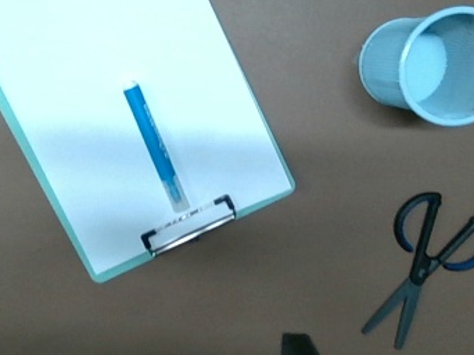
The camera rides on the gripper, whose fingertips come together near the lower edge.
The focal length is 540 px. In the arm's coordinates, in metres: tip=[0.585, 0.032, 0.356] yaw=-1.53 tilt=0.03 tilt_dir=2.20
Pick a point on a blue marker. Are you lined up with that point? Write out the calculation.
Blue marker: at (162, 162)
Spot straight below the gripper: (158, 166)
Offset right in the image ≈ 0.004 m
Offset up in the image ≈ 0.003 m
Image right, in the arm's axes = (cos(yaw), sin(yaw)) = (cos(-1.53), sin(-1.53)) = (0.041, -0.999)
Image up, in the arm's axes = (-sin(yaw), cos(yaw)) = (0.999, 0.041)
Move = offset right × image right + offset up × image up = 0.004 × (0.041, -0.999) + 0.003 × (0.999, 0.041) = (0.003, -0.004) m
New position = tip + move = (0.585, 0.032) + (0.003, -0.004) = (0.588, 0.028) m
Length of the move = √(0.003² + (-0.004)²) = 0.005 m
Lined up (within 0.02 m)? 0.005 < 0.02, so yes
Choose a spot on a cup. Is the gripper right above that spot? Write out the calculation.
Cup: at (445, 65)
Spot straight below the gripper: (158, 166)
Offset right in the image ≈ 0.265 m
Offset up in the image ≈ 0.091 m
Image right, in the arm's axes = (cos(yaw), sin(yaw)) = (cos(-1.53), sin(-1.53)) = (0.041, -0.999)
Image up, in the arm's axes = (-sin(yaw), cos(yaw)) = (0.999, 0.041)
Move = offset right × image right + offset up × image up = 0.265 × (0.041, -0.999) + 0.091 × (0.999, 0.041) = (0.102, -0.261) m
New position = tip + move = (0.585, 0.032) + (0.102, -0.261) = (0.687, -0.229) m
Length of the move = √(0.102² + (-0.261)²) = 0.280 m
Lined up (within 0.02 m)? 0.280 ≥ 0.02, so no
